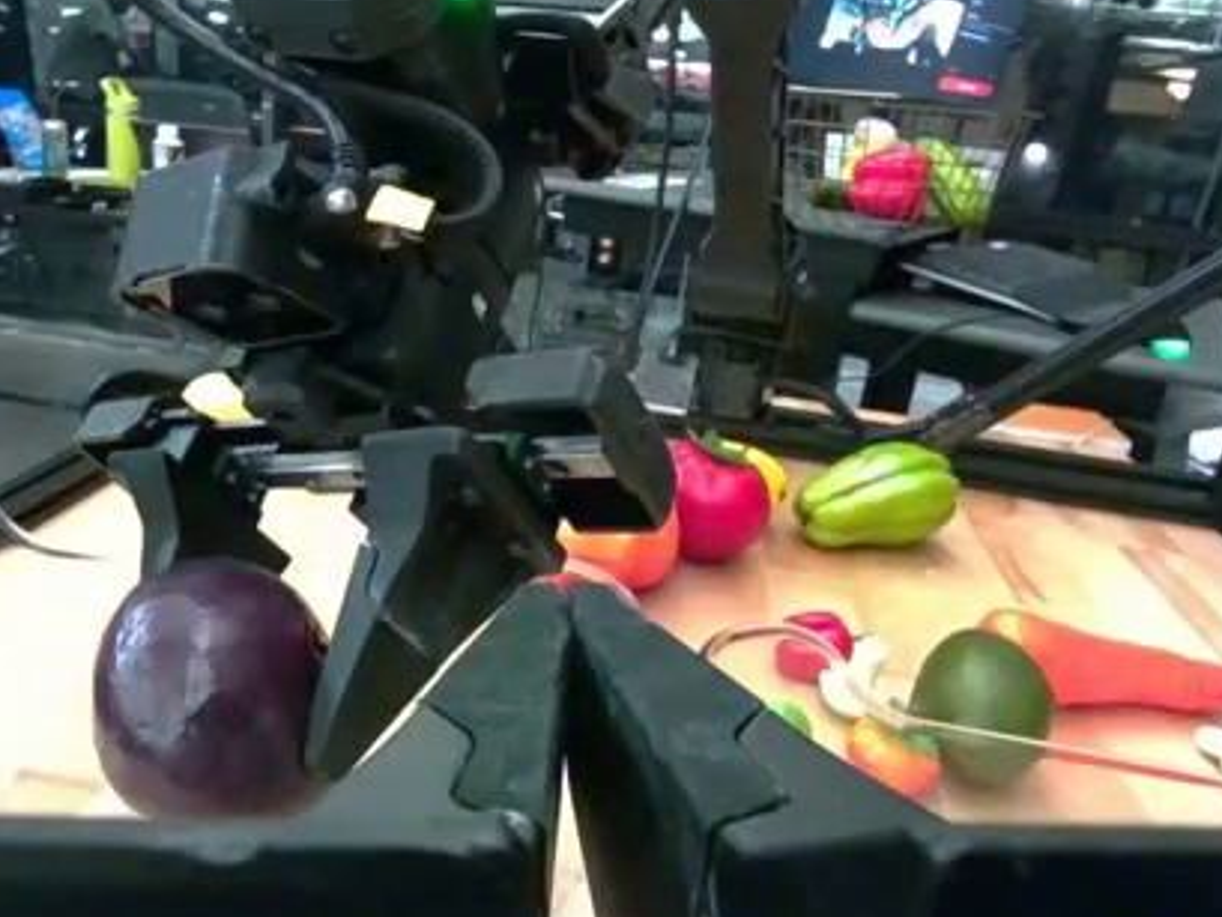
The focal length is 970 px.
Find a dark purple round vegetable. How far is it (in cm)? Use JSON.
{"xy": [210, 661], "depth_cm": 19.9}
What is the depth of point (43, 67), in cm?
310.3
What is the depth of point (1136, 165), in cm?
345.3
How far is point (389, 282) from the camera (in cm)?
24.9
